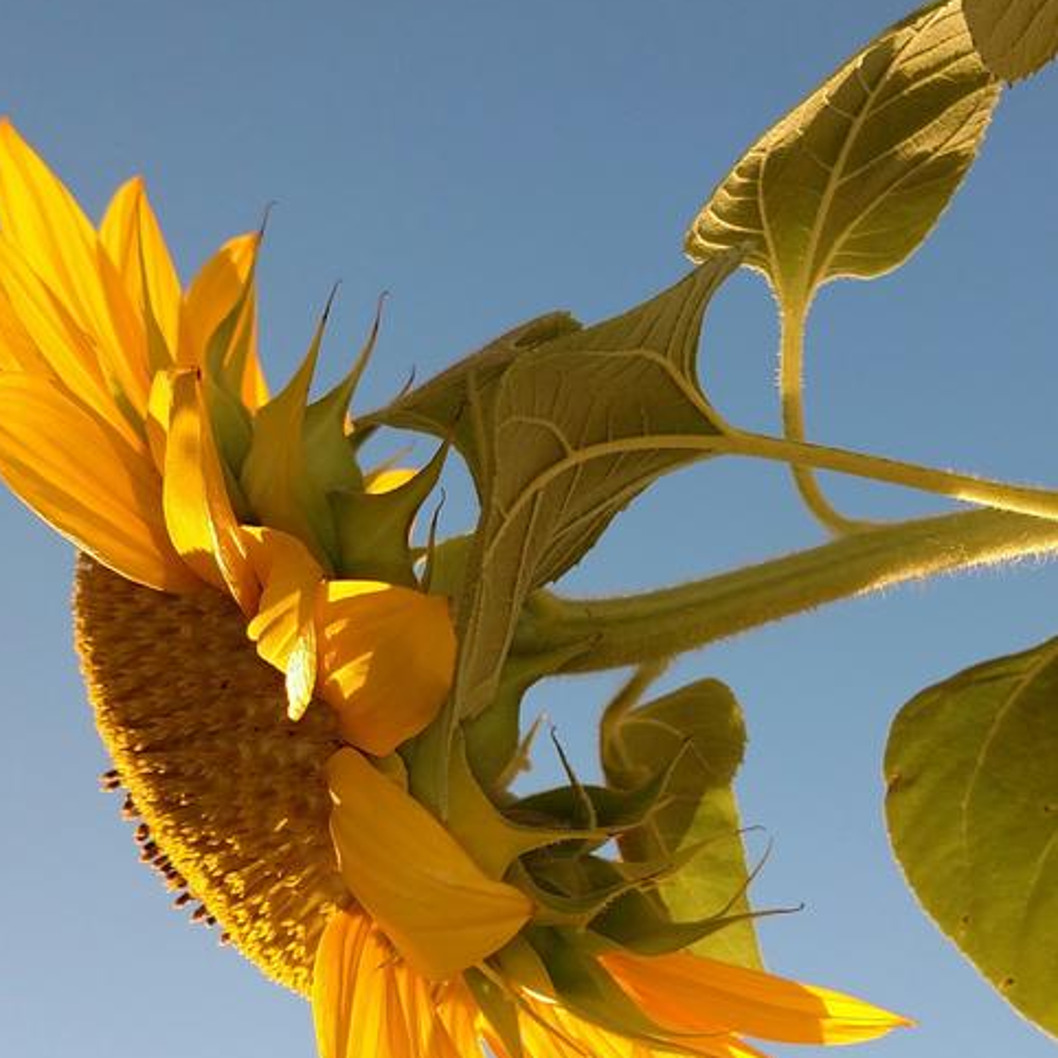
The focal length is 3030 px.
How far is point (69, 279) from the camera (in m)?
0.648
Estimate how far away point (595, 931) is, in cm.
61.2
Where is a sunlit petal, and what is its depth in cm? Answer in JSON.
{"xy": [745, 1002], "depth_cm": 63.3}
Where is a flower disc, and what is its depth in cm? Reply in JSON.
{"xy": [216, 762], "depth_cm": 63.7}
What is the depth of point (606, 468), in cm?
55.4
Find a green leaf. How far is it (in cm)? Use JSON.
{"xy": [571, 457], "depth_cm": 54.4}
